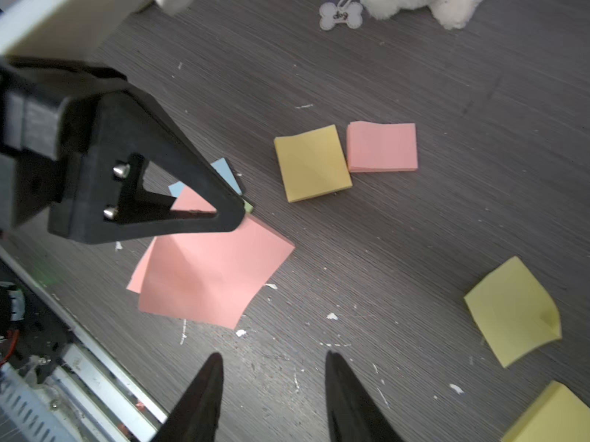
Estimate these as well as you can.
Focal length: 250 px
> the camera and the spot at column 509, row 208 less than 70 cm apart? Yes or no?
yes
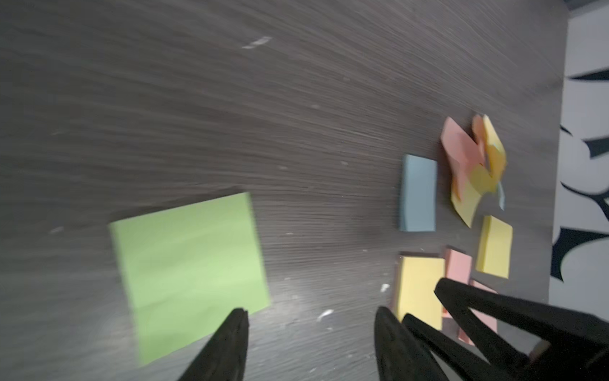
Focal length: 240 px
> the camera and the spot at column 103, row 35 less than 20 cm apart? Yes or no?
yes
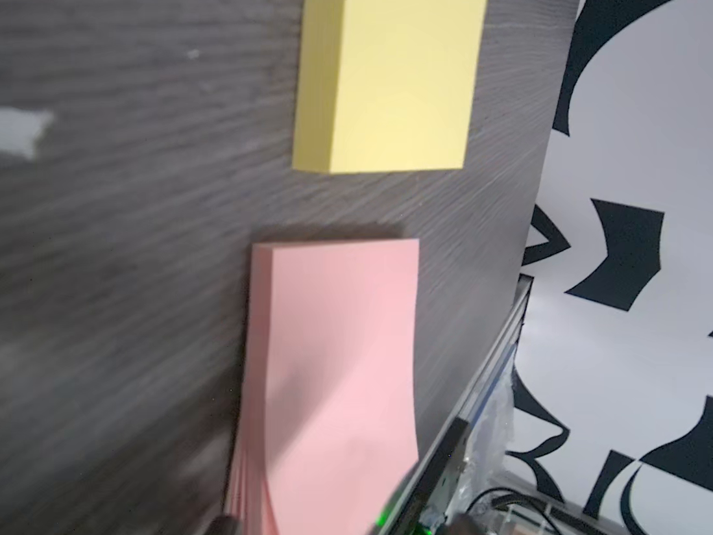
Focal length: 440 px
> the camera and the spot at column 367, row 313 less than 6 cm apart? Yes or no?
no
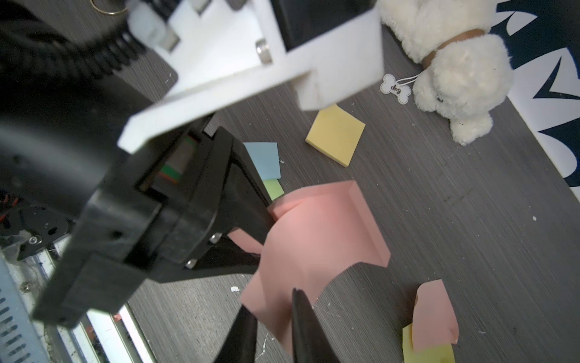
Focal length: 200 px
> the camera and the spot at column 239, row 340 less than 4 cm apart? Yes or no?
no
